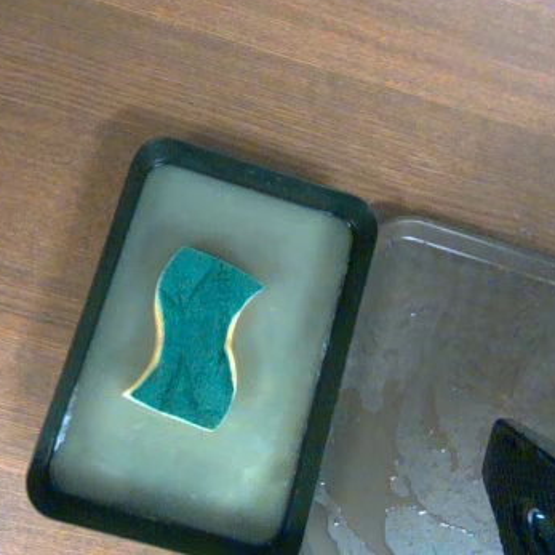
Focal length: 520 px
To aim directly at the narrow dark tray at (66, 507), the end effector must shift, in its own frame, down.
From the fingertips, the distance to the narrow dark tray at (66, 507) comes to 30.8 cm.
